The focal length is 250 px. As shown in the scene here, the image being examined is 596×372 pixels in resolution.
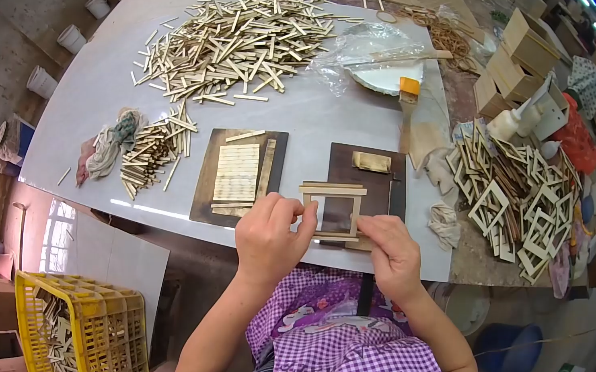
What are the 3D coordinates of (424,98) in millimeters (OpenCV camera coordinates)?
(295, -204, 490)

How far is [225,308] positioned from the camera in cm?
28.5

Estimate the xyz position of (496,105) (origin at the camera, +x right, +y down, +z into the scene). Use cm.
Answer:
(46.6, -19.4, 41.2)

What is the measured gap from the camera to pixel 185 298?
3.198ft

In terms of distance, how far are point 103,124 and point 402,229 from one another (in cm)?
75.7

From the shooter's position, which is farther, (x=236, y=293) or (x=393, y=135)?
(x=393, y=135)

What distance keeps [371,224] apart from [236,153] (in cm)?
28.8

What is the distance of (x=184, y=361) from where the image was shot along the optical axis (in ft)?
0.87

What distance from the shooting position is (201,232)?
1.376ft

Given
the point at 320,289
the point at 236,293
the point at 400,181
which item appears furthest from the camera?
the point at 320,289

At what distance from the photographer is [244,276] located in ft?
0.93

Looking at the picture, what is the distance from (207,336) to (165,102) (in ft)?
1.77

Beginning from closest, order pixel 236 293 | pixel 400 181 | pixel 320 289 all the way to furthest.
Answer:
pixel 236 293 → pixel 400 181 → pixel 320 289

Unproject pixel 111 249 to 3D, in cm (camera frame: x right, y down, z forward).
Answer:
(-63.7, 20.9, 64.8)

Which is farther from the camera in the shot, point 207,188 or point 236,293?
point 207,188

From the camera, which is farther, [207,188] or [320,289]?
[320,289]

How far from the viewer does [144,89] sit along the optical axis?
21.74 inches

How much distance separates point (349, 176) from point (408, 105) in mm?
185

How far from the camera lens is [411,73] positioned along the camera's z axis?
458 mm

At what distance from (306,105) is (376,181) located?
0.690 ft

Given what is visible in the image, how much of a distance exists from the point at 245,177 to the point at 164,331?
103.5 cm

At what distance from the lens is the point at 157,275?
0.62 meters

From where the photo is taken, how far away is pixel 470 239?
40.2cm
